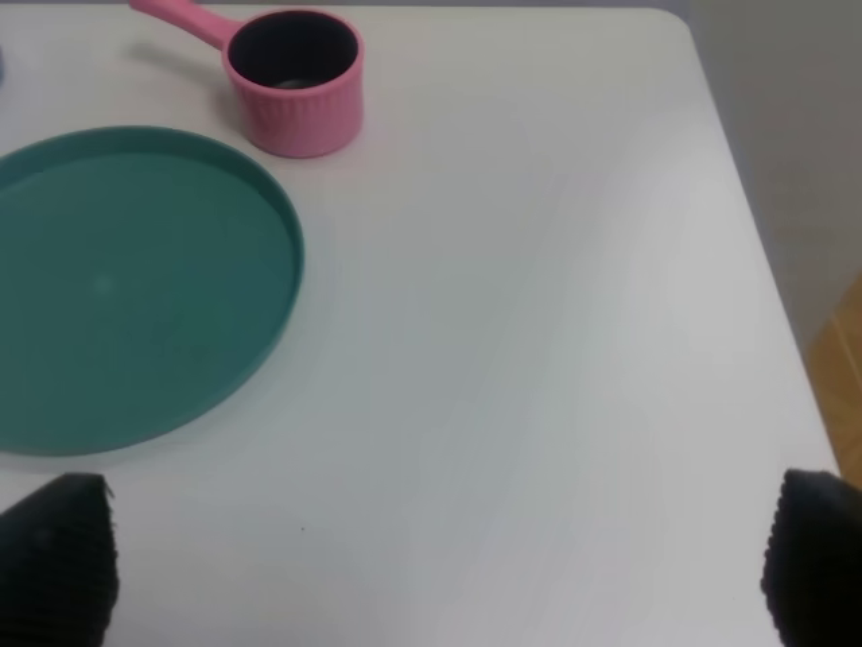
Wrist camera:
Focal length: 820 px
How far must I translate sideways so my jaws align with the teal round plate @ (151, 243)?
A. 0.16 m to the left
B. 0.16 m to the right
A
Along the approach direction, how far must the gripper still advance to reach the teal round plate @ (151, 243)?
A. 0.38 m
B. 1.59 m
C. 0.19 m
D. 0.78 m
A
